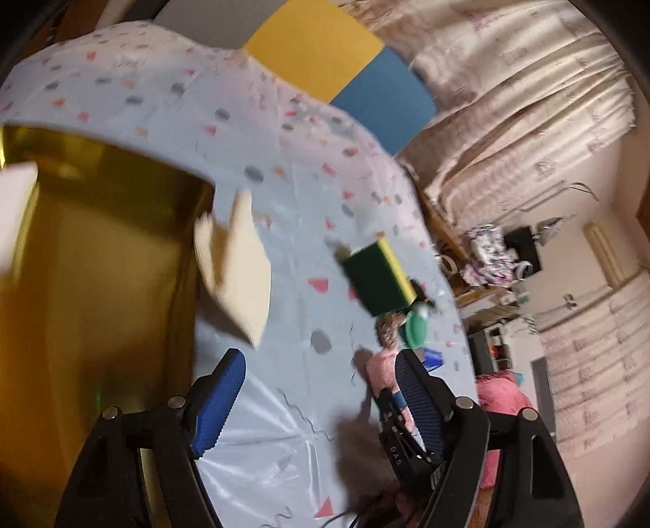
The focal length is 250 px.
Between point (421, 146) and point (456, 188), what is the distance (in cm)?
29.2

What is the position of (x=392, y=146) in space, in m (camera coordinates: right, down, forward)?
(0.308, -0.578, 0.909)

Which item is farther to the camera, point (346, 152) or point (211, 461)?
point (346, 152)

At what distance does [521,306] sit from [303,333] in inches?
124.39

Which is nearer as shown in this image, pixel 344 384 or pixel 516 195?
pixel 344 384

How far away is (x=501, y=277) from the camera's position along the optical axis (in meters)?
1.541

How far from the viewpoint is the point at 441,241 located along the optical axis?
120.5cm

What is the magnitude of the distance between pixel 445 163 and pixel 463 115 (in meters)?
0.278

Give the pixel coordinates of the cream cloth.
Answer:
(240,260)

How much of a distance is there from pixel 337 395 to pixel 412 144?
4.179 ft

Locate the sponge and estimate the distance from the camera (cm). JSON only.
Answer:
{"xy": [378, 276], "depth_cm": 34.4}

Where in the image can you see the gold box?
(94, 264)

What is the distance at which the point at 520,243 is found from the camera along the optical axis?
6.198 feet

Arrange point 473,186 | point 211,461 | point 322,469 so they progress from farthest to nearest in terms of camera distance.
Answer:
point 473,186, point 322,469, point 211,461

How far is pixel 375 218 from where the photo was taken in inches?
18.87

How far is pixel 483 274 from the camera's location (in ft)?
5.046

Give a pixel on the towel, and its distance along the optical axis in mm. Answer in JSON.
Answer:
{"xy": [382, 370], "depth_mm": 280}

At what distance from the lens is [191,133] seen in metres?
0.260

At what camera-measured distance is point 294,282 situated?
0.283 metres

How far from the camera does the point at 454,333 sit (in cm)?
61.8

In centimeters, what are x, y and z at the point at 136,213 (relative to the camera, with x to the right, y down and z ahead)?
(-16.6, -6.4, 17.4)
